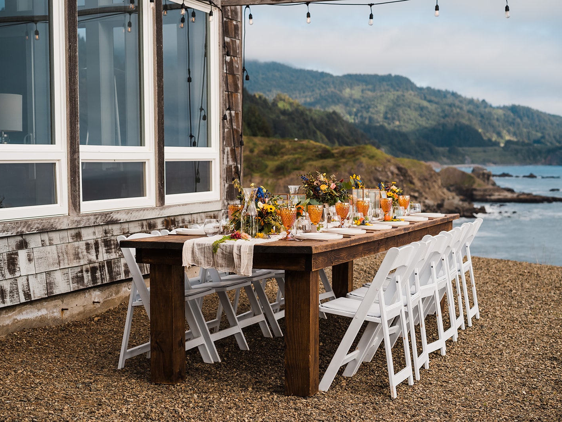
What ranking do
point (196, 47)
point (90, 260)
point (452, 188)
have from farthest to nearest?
point (452, 188), point (196, 47), point (90, 260)

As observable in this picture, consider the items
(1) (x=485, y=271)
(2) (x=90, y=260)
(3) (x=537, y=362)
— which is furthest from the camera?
(1) (x=485, y=271)

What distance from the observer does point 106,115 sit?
5516 mm

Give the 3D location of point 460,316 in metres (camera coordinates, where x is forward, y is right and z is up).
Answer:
(5.03, 1.50, -0.88)

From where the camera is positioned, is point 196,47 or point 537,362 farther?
point 196,47

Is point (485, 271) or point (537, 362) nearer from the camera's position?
point (537, 362)

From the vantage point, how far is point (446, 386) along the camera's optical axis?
368 centimetres

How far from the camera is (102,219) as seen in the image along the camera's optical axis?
17.5ft

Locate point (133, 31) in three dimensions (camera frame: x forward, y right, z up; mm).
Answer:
(5779, -1408, 1714)

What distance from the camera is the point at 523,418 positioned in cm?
317

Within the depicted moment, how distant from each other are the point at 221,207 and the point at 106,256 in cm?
175

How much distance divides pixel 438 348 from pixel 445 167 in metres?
43.6

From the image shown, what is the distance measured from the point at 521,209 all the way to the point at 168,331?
47840 millimetres

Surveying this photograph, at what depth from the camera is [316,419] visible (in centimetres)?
309

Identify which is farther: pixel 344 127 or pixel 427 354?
pixel 344 127

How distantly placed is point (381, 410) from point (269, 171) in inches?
1364

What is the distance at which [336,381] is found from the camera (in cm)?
369

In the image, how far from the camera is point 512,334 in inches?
198

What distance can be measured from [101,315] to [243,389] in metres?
2.38

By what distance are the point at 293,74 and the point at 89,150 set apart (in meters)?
44.5

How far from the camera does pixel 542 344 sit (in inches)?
185

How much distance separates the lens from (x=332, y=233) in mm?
3750

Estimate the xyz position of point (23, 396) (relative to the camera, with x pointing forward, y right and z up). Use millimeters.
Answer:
(3481, -1479, -1062)
